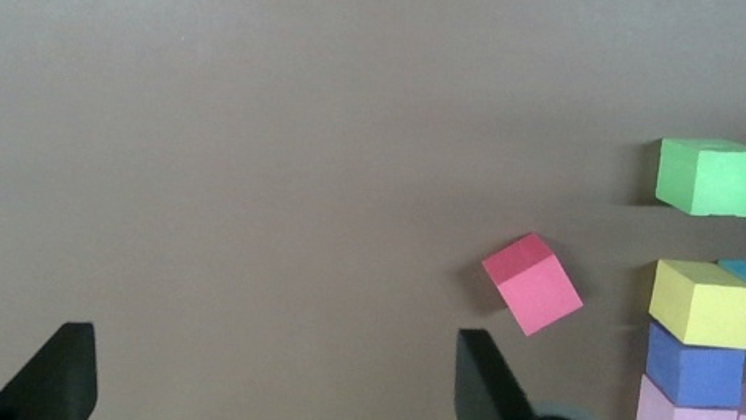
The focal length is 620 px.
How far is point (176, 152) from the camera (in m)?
0.615
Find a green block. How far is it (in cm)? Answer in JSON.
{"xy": [707, 176], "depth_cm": 54.0}
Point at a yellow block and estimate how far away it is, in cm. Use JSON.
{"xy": [702, 303], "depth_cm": 56.2}
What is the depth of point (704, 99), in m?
0.592
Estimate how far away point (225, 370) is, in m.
0.653
